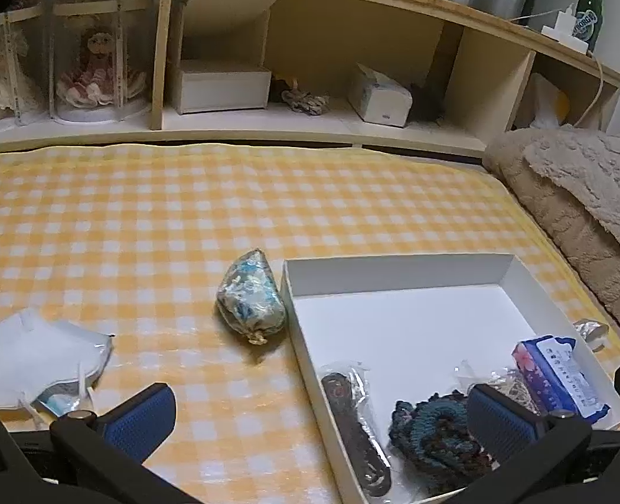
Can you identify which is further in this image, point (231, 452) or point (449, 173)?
point (449, 173)

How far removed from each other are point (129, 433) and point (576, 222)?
748 mm

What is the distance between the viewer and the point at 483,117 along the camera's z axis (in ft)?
3.002

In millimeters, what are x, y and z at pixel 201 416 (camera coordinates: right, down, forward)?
(-94, 139, 349)

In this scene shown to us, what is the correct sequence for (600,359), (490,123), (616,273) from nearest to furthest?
(600,359) < (616,273) < (490,123)

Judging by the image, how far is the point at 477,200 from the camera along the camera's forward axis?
2.430 feet

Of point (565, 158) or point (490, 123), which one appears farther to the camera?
point (490, 123)

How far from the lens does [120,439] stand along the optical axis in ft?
0.328

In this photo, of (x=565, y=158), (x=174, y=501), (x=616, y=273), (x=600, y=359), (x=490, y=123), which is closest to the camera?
(x=174, y=501)

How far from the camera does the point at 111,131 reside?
65.1cm

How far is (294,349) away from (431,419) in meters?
0.156

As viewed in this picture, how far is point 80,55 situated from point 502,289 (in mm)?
802

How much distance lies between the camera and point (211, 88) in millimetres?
738

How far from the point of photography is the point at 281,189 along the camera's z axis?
637 millimetres

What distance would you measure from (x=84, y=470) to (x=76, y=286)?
0.400 m

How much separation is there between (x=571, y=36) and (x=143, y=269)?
3.216 ft

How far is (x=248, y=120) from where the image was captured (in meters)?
0.760

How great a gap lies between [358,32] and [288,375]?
31.26 inches

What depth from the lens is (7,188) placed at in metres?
0.513

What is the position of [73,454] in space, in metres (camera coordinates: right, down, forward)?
(-0.049, 0.040, 0.073)

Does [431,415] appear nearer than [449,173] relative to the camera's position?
Yes

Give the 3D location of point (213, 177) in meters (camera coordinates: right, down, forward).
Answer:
(-0.140, -0.109, 0.624)

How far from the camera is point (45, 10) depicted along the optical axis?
1.882 feet
